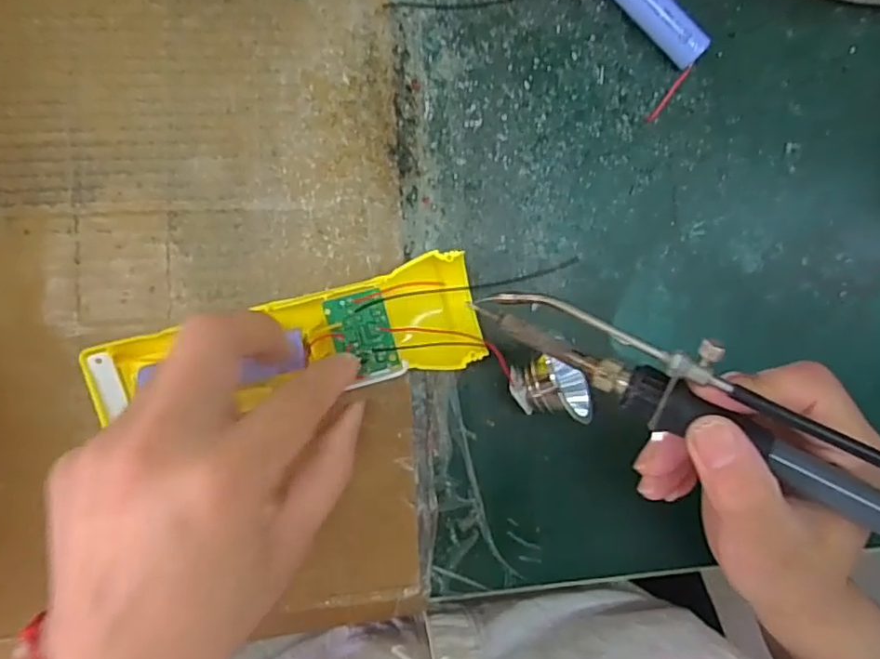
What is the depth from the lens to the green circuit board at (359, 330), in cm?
26.9
